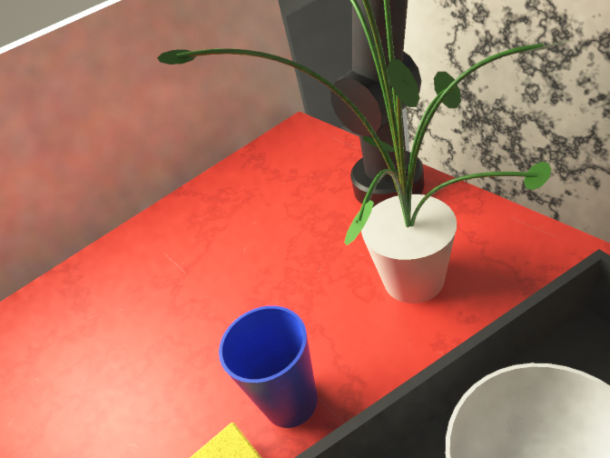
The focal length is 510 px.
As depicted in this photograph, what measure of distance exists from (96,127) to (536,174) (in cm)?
54.5

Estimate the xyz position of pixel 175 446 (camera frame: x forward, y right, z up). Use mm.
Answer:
(487, -123, -208)

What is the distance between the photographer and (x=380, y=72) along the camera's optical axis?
425mm

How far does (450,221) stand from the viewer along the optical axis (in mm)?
505

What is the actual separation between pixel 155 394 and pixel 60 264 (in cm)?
29.6

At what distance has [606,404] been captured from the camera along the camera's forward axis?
1.151 feet

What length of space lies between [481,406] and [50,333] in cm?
51.3

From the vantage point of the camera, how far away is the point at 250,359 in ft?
1.550

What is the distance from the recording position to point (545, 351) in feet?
1.546

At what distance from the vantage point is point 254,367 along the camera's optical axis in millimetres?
478

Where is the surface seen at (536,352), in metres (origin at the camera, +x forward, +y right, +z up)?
(0.473, 0.218, -0.116)

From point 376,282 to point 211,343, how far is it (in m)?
0.197

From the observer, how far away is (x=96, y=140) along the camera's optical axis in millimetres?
691

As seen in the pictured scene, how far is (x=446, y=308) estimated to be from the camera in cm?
53.4

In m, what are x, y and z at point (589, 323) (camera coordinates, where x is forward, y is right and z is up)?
(0.482, 0.275, -0.091)

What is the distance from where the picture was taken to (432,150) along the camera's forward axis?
3.719 feet
